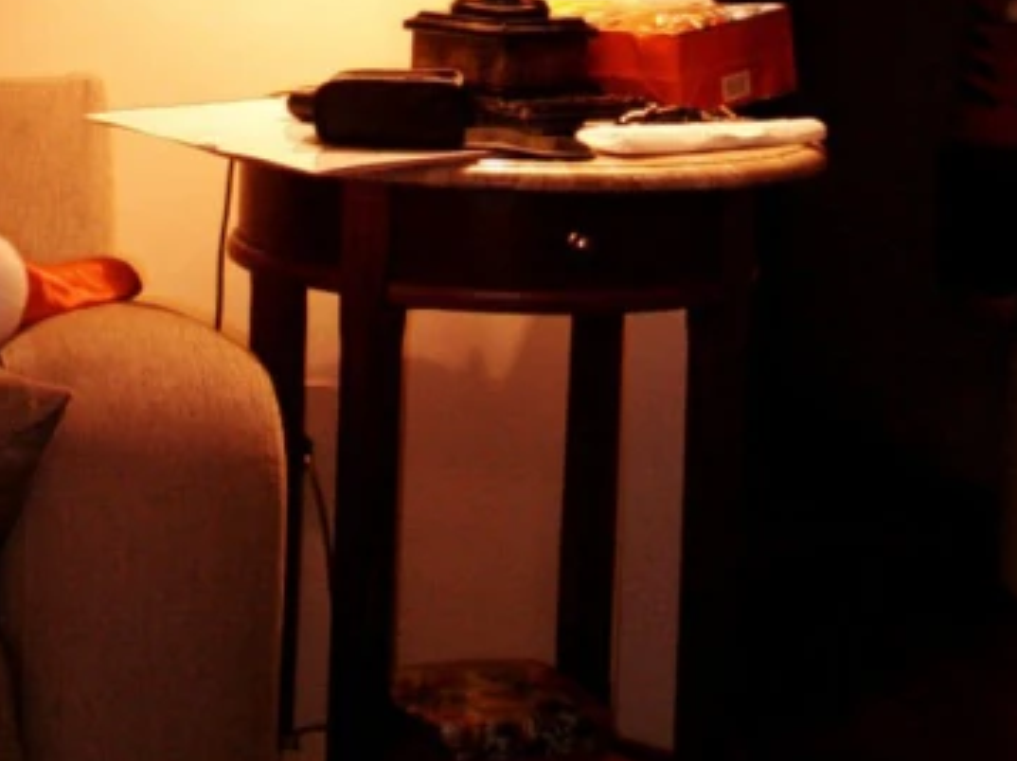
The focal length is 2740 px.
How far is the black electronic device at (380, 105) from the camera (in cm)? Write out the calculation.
Edges: (288, 109), (474, 109)
Actual size ≈ 14.3 cm
Size in the image = 474 - 288 = 186 px
Depth = focal length * actual size / size in the image = 2740 * 14.3 / 186 = 210.7 cm
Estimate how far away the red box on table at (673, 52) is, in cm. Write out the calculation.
Edges: (588, 58), (795, 58)
Actual size ≈ 17.1 cm
Size in the image = 795 - 588 = 207 px
Depth = focal length * actual size / size in the image = 2740 * 17.1 / 207 = 226.3 cm
